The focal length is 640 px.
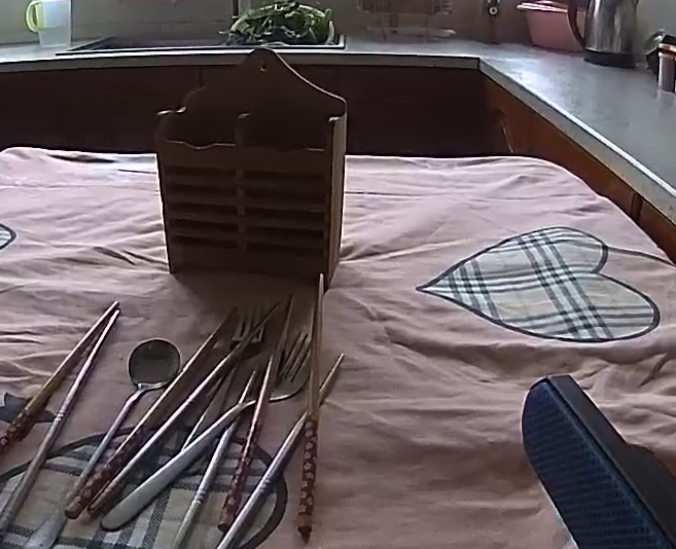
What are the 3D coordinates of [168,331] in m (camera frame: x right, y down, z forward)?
(-0.121, 0.043, 0.447)

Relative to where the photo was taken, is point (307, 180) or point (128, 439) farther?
point (307, 180)

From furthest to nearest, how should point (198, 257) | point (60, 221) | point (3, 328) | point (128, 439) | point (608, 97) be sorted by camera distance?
1. point (608, 97)
2. point (60, 221)
3. point (198, 257)
4. point (3, 328)
5. point (128, 439)

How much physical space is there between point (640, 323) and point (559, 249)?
13.5 centimetres

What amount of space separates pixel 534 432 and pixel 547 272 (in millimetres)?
445

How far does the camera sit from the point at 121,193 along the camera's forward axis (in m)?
0.694

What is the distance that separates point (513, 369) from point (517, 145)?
88.2 cm

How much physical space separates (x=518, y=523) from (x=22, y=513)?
0.808 ft

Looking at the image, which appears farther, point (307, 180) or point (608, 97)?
point (608, 97)

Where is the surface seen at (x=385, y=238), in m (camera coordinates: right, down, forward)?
(0.045, -0.034, 0.601)

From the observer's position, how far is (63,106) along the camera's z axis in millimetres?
1551

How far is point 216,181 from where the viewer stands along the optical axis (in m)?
0.493

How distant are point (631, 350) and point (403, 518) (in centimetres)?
21.8

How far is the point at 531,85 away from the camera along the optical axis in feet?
3.682

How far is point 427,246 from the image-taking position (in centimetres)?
59.2

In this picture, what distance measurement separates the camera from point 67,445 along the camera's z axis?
0.329 m

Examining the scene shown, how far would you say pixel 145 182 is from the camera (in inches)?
28.84

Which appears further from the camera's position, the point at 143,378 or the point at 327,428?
the point at 143,378

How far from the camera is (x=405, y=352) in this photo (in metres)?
0.437

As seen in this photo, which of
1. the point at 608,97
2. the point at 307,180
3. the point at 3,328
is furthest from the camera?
the point at 608,97

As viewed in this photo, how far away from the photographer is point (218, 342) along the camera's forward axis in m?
0.438

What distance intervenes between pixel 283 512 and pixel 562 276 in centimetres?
33.2

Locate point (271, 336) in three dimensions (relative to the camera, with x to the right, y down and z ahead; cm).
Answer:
(-4.7, 4.4, 44.8)
